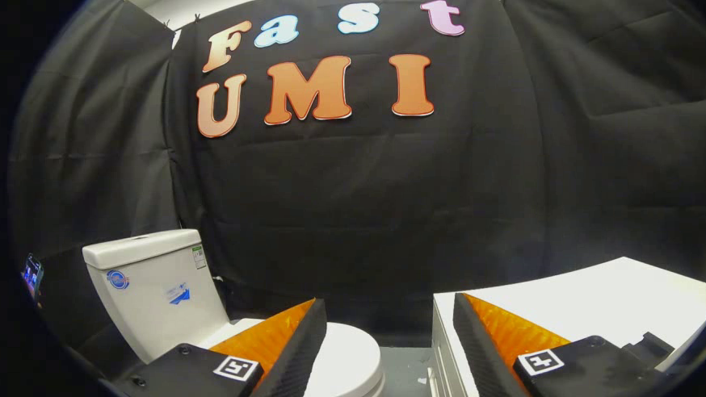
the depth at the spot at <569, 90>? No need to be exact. 80 cm
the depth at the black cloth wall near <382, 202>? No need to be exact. 108 cm
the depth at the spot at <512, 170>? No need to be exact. 96 cm
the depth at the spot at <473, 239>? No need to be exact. 102 cm
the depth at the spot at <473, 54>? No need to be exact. 95 cm
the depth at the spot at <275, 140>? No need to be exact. 115 cm
